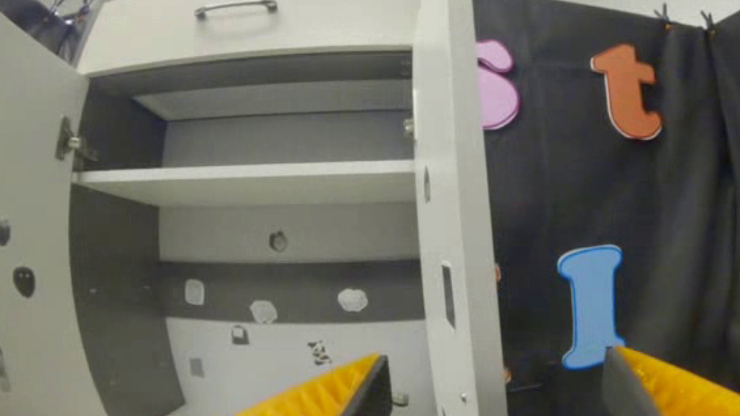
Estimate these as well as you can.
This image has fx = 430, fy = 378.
The image puts pixel (333, 3) at a depth of 0.47 m.
Comparing pixel (461, 104) with pixel (160, 291), the nearer to the camera is pixel (461, 104).
The real-world distance between pixel (160, 291) and pixel (333, 3) is approximately 0.61 m.
For pixel (710, 22) versus pixel (149, 267), the deeper object is pixel (710, 22).
Pixel (197, 329) sits 0.71 m from the camera.
Along the camera's viewing axis, pixel (157, 149) is 0.69 m out.
